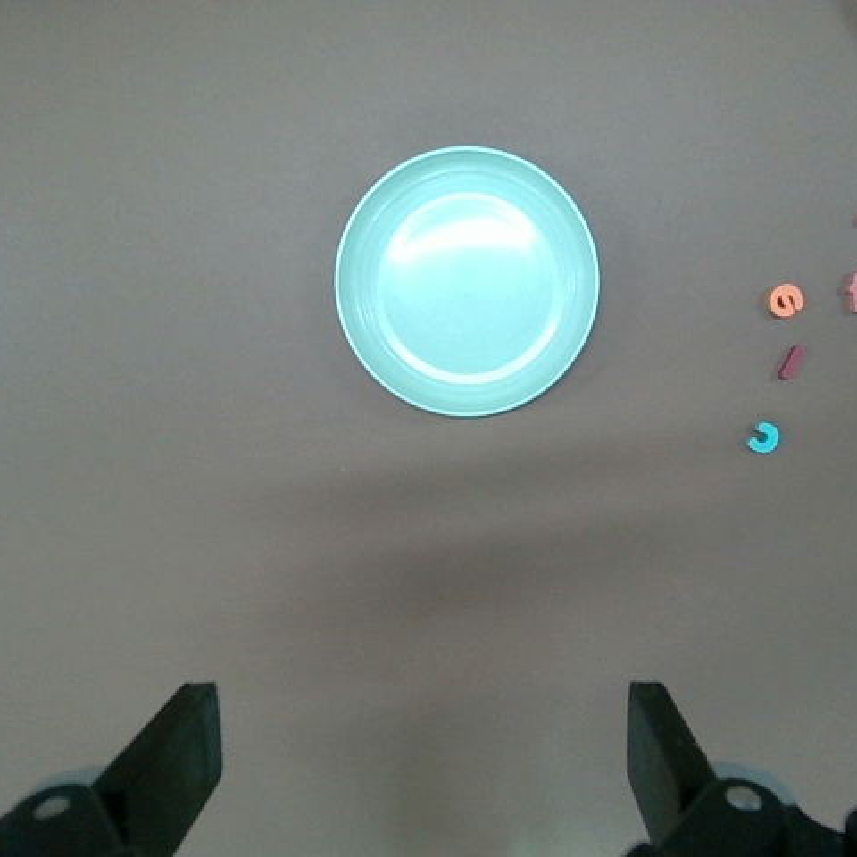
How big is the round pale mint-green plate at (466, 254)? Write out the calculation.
Real size ≈ 19.7 cm
Opposite edges: (373, 187), (561, 375)
Size in the image = √((561 − 373)² + (375 − 187)²) = 266 px
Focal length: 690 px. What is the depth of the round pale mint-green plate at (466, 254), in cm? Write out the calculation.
Depth = focal length × real size ÷ size in the image = 690 × 19.7 ÷ 266 = 51.1 cm
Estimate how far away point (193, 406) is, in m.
0.558
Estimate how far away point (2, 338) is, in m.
0.549
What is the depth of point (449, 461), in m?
0.566
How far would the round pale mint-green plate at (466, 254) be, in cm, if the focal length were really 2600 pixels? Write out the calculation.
Depth = focal length × real size ÷ size in the image = 2600 × 19.7 ÷ 266 = 192.6 cm
